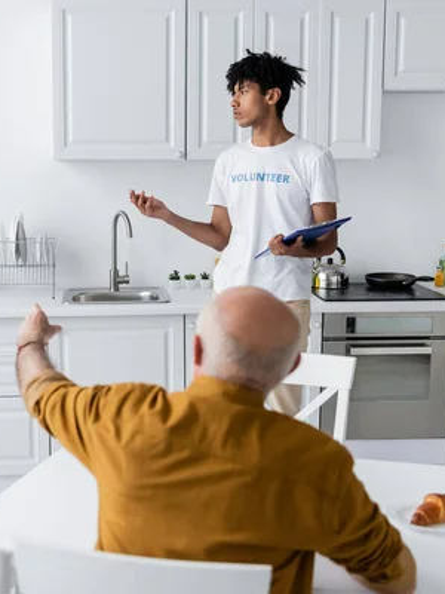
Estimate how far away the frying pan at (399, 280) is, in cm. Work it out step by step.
Edge pixels: (365, 280), (433, 280)
Real size ~ 30.6 cm
Apparent size = 433 - 365 = 68 px
Focal length ~ 1010 px
Distance = focal length * real size / apparent size = 1010 * 30.6 / 68 = 454.5 cm
